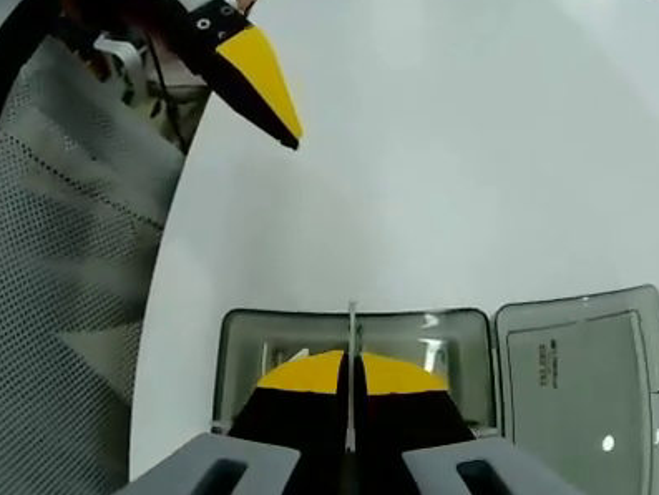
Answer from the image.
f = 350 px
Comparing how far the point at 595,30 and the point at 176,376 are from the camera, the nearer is the point at 176,376.
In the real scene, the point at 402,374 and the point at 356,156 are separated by 17.8 centimeters, point to point.
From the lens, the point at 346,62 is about 29.6 centimeters away.
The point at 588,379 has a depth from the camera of 13.3 centimeters.
